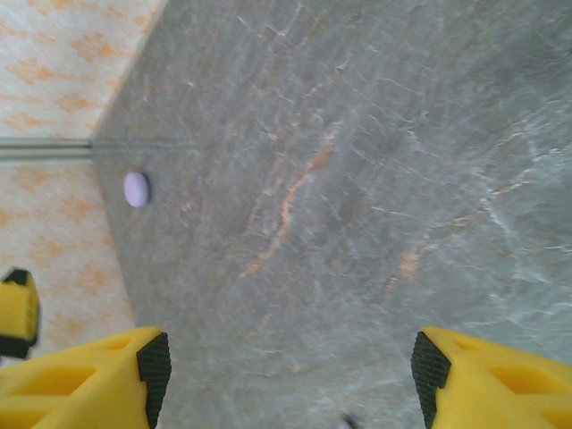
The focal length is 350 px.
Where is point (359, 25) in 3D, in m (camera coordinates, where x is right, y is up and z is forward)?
(0.046, 0.121, 0.226)

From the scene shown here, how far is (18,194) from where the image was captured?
622 mm

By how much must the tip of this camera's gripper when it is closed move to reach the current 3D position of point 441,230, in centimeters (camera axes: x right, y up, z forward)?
(9.0, 2.4, 11.2)

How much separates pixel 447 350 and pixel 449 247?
0.143 metres

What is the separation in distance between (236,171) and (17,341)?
22.8 cm

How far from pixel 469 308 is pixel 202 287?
303 mm

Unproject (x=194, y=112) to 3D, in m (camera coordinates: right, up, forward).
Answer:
(-0.103, 0.108, 0.379)

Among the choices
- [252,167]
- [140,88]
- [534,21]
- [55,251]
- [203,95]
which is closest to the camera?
[534,21]

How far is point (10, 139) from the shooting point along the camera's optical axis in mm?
613

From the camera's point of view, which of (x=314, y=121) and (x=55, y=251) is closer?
(x=314, y=121)

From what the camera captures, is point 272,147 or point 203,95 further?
point 203,95

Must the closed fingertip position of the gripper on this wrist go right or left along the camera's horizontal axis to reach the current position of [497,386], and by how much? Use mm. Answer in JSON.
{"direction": "right", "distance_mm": 37}

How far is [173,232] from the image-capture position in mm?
453

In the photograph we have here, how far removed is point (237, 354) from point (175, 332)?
0.487 feet

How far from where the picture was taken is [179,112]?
1.320ft

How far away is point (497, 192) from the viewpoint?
18.2cm

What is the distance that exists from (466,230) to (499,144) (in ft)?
0.161

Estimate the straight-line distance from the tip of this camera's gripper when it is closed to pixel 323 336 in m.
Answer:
0.206

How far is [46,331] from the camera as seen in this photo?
1.927 feet

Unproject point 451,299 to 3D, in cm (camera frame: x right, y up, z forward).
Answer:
(9.7, -5.3, 20.7)

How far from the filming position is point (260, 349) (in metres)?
0.351

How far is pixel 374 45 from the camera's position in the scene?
0.220m

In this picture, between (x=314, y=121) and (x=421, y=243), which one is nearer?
(x=421, y=243)

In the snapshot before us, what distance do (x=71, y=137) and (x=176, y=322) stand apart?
1.453 feet

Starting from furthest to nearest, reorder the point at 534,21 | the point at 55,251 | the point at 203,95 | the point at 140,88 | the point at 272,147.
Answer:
the point at 55,251, the point at 140,88, the point at 203,95, the point at 272,147, the point at 534,21

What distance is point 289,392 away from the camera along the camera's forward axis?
1.077ft

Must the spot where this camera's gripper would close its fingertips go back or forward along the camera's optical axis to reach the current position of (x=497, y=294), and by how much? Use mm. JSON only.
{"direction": "forward", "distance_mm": 96}
